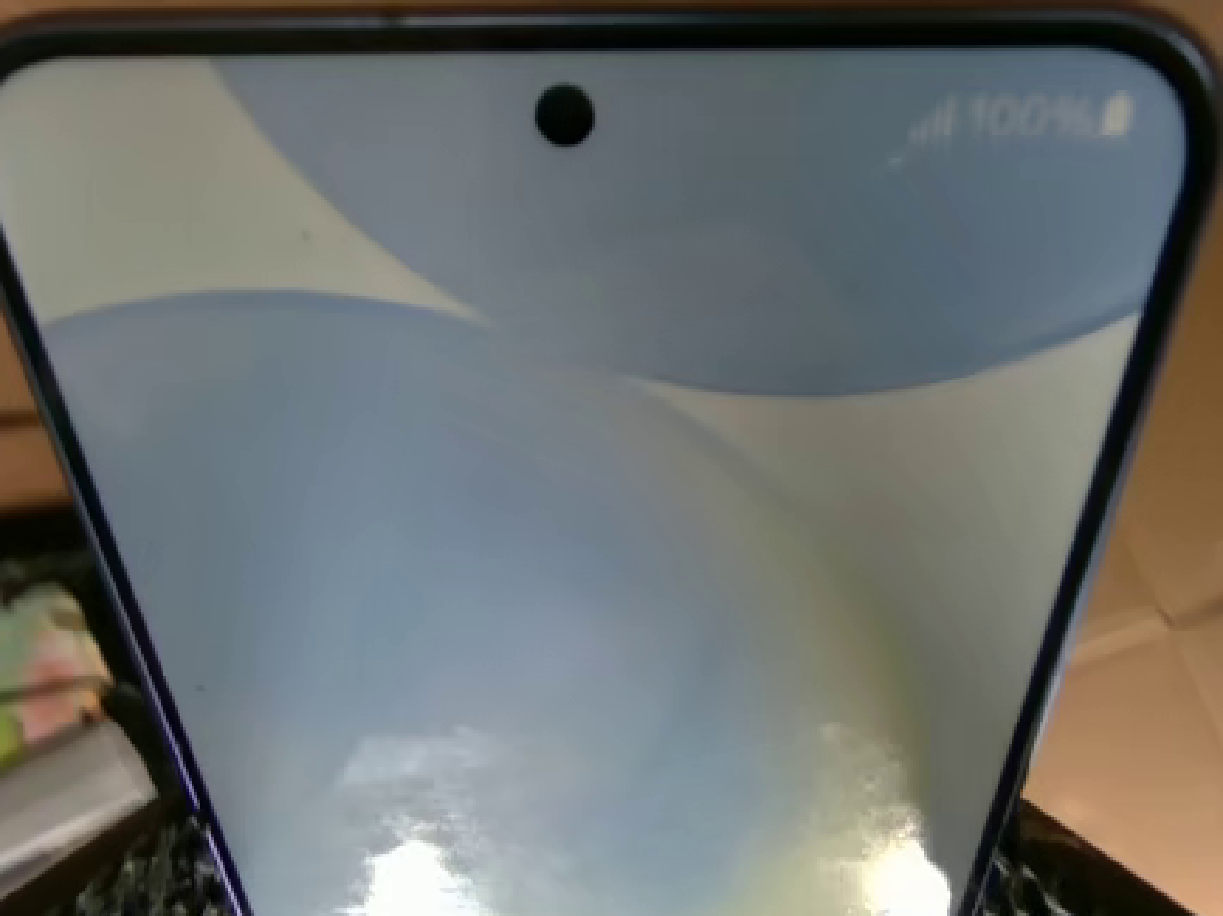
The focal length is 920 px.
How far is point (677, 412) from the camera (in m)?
0.063
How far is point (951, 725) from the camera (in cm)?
7.6
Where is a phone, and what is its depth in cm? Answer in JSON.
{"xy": [593, 336], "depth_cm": 6.0}
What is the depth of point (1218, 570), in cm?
86.4
